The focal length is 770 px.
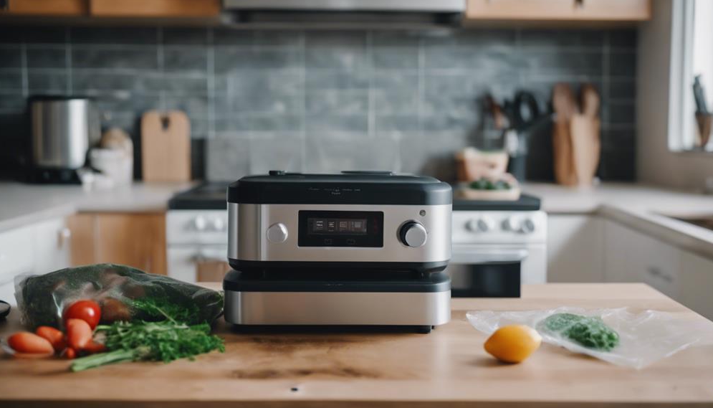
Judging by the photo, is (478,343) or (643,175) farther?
(643,175)

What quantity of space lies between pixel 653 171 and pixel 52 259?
2583 mm

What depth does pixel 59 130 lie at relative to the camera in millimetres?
3228

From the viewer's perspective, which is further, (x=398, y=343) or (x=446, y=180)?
(x=446, y=180)

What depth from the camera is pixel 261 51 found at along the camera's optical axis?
3588 mm

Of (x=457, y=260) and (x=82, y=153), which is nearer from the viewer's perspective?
(x=457, y=260)

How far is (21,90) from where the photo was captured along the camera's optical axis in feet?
11.8

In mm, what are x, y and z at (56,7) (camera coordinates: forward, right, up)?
(3167, -1239, 812)

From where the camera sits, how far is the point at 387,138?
3.59m

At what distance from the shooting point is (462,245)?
111 inches

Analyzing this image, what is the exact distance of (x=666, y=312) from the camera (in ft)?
4.42

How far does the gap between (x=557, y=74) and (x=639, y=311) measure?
242 centimetres

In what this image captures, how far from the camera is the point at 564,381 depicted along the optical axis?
102cm

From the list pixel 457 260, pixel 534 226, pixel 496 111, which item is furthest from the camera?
pixel 496 111

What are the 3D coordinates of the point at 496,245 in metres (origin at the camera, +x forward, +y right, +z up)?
(2.82, 0.51, -0.15)

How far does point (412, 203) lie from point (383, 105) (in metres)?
2.42

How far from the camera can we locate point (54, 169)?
3.25 meters

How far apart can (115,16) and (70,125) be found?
501mm

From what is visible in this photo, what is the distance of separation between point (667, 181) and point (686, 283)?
1388 millimetres

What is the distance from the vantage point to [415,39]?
3.58 meters

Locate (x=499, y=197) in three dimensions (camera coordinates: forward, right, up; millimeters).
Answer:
(2869, 534, 24)

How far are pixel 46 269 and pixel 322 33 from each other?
166cm

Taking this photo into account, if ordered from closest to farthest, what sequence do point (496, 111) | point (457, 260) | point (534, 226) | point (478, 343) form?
point (478, 343) → point (457, 260) → point (534, 226) → point (496, 111)
